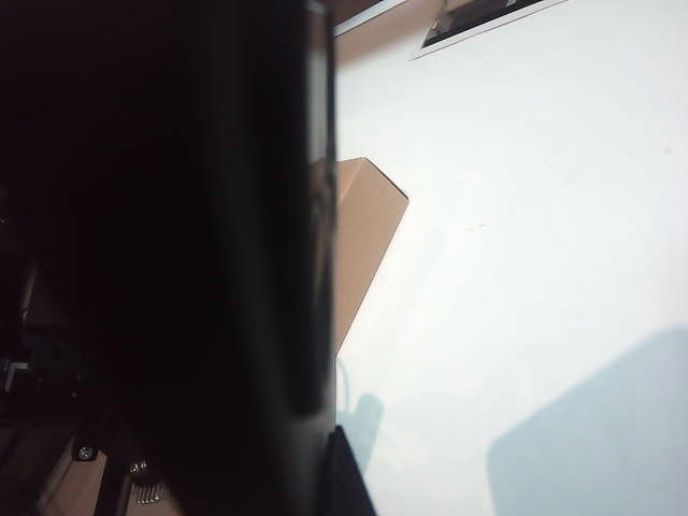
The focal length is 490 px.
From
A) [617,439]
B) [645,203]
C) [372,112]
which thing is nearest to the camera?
[617,439]

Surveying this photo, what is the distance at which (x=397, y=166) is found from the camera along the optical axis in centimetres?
50.8

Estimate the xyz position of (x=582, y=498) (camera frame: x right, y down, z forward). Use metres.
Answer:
(0.112, 0.117, 0.237)

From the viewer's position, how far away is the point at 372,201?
0.427 m

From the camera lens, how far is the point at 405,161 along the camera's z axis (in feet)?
1.649

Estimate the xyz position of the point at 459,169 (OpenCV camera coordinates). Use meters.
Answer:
(0.098, -0.078, 0.437)

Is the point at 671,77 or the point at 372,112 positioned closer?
the point at 671,77

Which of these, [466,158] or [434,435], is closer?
[434,435]

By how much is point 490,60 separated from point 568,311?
1.017ft

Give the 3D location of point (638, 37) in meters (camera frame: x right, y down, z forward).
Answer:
(0.223, -0.170, 0.380)

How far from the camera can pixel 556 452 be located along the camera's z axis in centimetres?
25.6

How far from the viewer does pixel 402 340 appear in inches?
14.55

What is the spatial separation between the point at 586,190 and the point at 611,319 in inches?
3.96

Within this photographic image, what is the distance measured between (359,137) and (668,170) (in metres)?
0.363

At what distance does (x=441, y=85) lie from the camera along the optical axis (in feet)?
1.766

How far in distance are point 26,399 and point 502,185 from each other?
344mm

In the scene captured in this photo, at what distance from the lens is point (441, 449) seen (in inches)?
11.81

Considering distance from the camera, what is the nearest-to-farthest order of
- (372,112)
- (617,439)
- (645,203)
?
(617,439) → (645,203) → (372,112)

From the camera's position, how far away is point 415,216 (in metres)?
0.442

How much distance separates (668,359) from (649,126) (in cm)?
16.7

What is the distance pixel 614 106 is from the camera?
0.357 m

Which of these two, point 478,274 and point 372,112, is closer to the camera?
point 478,274

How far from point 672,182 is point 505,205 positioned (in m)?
0.110
